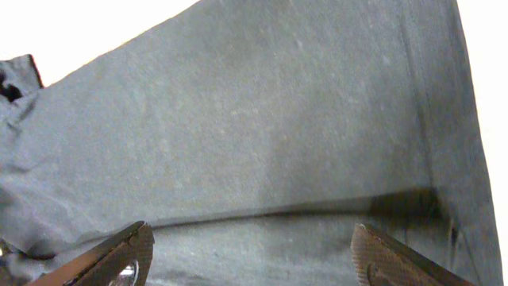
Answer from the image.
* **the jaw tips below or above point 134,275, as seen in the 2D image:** above
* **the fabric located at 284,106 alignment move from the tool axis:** right: 2.1 cm; up: 2.3 cm
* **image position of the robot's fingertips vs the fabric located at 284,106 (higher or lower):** lower
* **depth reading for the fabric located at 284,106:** 16.5 cm
